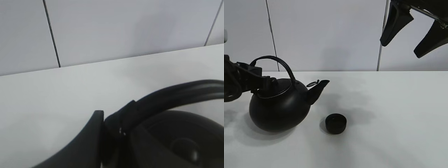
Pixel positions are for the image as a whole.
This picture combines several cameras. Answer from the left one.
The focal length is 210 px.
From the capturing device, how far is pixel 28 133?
0.342m

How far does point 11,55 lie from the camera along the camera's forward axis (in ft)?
1.400

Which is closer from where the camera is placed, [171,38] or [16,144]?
[16,144]

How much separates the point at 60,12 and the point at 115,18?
109 millimetres

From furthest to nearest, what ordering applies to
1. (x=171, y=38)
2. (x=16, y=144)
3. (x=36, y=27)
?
1. (x=171, y=38)
2. (x=36, y=27)
3. (x=16, y=144)

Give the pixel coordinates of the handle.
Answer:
(167, 100)

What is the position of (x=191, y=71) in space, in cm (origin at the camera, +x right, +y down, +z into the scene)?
(17.6, -3.1, 48.3)

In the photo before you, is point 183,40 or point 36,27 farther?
point 183,40

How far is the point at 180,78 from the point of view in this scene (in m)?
0.462

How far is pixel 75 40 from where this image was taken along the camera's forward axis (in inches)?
17.48

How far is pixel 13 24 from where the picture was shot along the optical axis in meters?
0.384

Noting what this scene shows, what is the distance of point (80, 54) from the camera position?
1.547ft

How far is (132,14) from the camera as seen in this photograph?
43.9cm

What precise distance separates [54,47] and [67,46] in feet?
0.088

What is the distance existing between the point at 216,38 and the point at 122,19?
284 millimetres

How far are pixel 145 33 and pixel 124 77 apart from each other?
0.113 meters

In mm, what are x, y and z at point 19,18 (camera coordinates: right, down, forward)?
(-167, -119, 379)

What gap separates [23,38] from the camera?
408 millimetres
